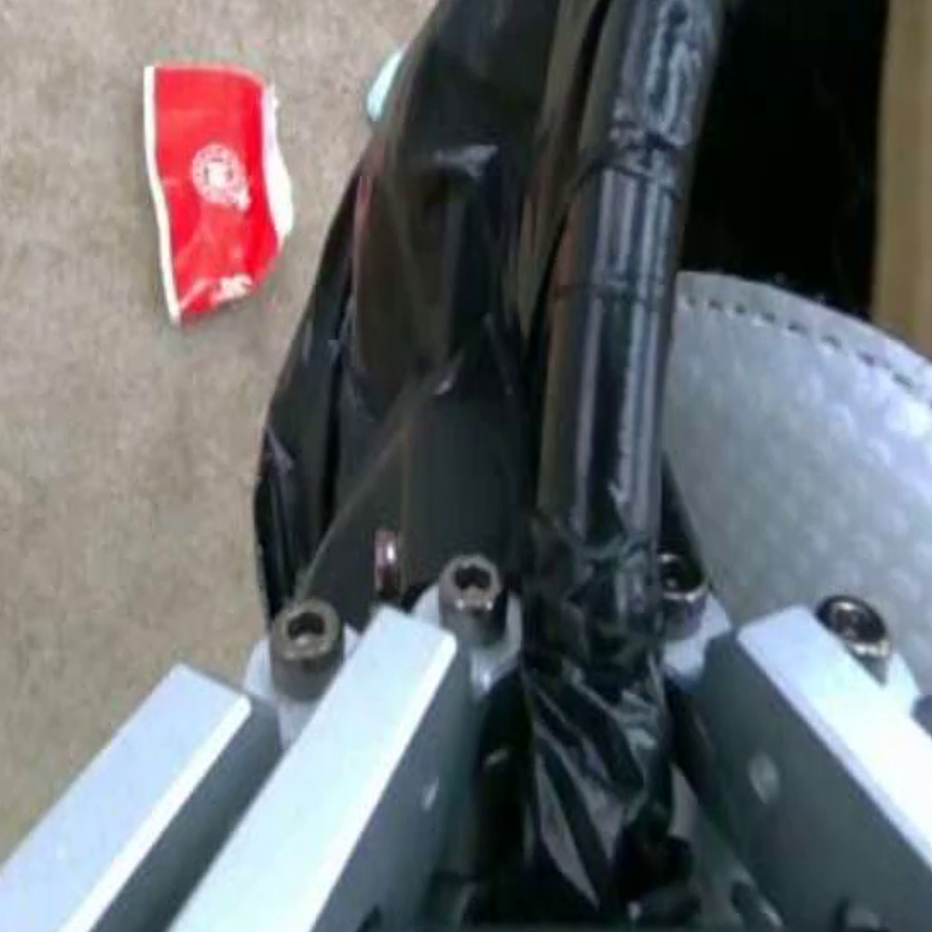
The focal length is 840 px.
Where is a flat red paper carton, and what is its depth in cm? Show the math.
Location: (214, 188)
Endpoints: (153, 196), (288, 178)
Size in pixels = √((288 − 153)² + (196 − 178)²) = 136 px
Actual size ≈ 10.2 cm
Distance = focal length × actual size ÷ size in pixels = 840 × 10.2 ÷ 136 = 63.0 cm
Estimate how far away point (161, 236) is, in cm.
61.3
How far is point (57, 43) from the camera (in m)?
0.64
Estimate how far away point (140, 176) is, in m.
0.63
